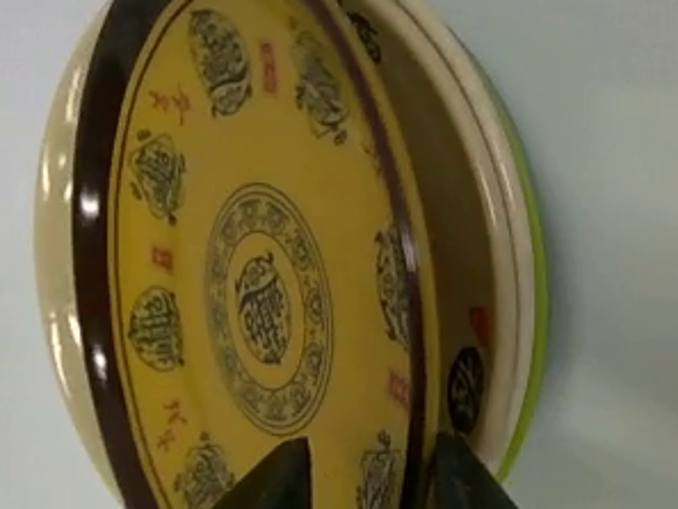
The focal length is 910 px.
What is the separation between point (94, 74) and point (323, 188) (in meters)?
0.074

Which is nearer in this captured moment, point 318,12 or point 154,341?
point 318,12

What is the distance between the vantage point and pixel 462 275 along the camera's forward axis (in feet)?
0.530

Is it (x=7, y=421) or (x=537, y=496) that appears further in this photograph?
(x=7, y=421)

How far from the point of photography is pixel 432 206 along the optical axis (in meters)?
0.163

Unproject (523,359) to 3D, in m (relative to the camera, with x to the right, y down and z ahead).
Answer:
(0.034, 0.019, 0.161)

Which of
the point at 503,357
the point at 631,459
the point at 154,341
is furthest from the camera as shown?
the point at 154,341

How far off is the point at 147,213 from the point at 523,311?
10.4 cm

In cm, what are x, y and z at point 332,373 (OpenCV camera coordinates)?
(-0.1, 2.4, 18.1)

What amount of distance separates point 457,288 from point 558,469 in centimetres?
5.9

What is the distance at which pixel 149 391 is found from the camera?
229 mm

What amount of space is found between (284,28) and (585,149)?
0.214 feet

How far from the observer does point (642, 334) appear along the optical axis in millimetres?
181

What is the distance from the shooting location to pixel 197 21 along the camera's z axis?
19.8 centimetres

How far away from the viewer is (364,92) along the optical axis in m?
0.159

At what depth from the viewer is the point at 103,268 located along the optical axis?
0.235 meters

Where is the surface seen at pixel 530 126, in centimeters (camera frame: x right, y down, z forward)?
(4.1, -2.7, 19.3)

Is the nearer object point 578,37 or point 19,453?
point 578,37

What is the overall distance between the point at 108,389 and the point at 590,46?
0.144m

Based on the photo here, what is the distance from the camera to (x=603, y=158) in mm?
183

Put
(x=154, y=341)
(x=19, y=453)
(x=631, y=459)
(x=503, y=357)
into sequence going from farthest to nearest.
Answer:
(x=19, y=453) > (x=154, y=341) > (x=631, y=459) > (x=503, y=357)

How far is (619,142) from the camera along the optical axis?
0.181 meters

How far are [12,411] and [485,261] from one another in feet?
0.749
